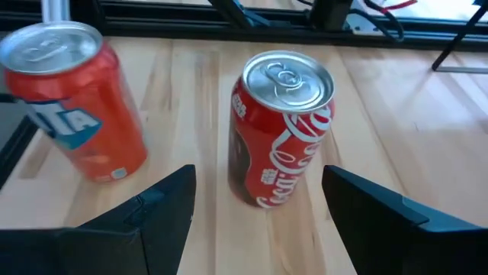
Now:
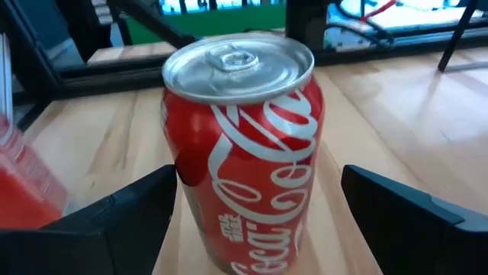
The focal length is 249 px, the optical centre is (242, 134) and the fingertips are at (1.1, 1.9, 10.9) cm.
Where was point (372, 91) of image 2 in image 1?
[372, 76]
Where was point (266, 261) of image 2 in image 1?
[279, 195]
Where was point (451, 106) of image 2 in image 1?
[429, 102]
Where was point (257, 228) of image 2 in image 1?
[284, 176]
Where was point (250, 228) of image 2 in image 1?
[281, 176]
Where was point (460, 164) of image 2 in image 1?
[419, 148]
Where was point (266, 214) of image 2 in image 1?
[293, 168]
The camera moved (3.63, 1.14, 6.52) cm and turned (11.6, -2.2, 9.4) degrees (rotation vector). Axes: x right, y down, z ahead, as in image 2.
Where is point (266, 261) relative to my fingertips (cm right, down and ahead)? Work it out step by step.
Same point in image 1: (279, 195)
Lens distortion: small
With the camera's turn undone = (279, 195) rotated by (-11.6, 2.2, -9.4) degrees = (306, 244)
Disparity in x = 306 − 266 = 40 px
Pixels from centre = 306 − 242 = 64 px
Depth = (focal length × move right − pixels from centre × move ahead) / disparity = (249 × 3.63 − 64 × 6.52) / 40 = (903.87 − 417.28) / 40 = 486.59 / 40 = 12.2 cm
Right of the camera = (x − centre x) × depth / focal length = (266 − 242) × 12.2 / 249 = 1.2 cm
Down from the camera = (y − centre y) × depth / focal length = (261 − 134) × 12.2 / 249 = 6.2 cm
From the fingertips = (right, down, depth) − fingertips = (1.2, 6.2, 12.2) − (1.1, 1.9, 10.9) = (0.1, 4.3, 1.3) cm
Between the fingers? no
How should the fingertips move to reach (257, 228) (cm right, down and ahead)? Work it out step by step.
Same point in image 1: (284, 176)
Lens distortion: small
With the camera's turn undone = (284, 176) rotated by (-11.6, 2.2, -9.4) degrees = (307, 222)
Disparity in x = 307 − 257 = 50 px
Pixels from centre = 307 − 242 = 65 px
Depth = (focal length × move right − pixels from centre × move ahead) / disparity = (249 × 3.63 − 65 × 6.52) / 50 = (903.87 − 423.8) / 50 = 480.07 / 50 = 9.6 cm
Right of the camera = (x − centre x) × depth / focal length = (257 − 242) × 9.6 / 249 = 0.6 cm
Down from the camera = (y − centre y) × depth / focal length = (228 − 134) × 9.6 / 249 = 3.6 cm
From the fingertips = (right, down, depth) − fingertips = (0.6, 3.6, 9.6) − (1.1, 1.9, 10.9) = (-0.5, 1.7, -1.3) cm
Between the fingers? maybe
